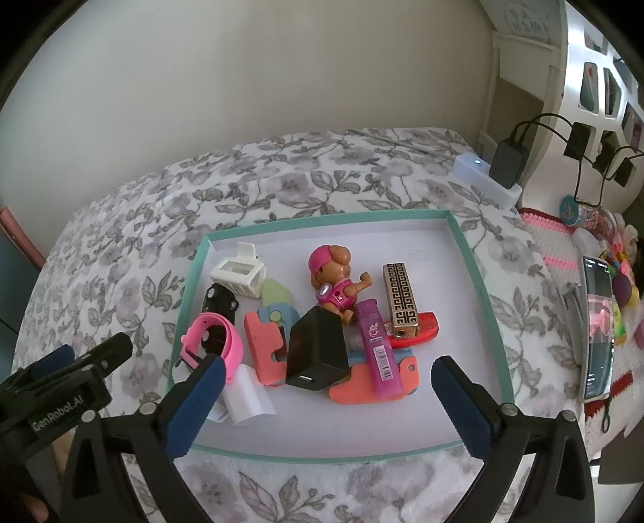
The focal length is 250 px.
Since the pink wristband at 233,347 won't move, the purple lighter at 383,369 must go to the left in the image to meet it.
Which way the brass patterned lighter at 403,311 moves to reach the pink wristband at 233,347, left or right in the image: left.
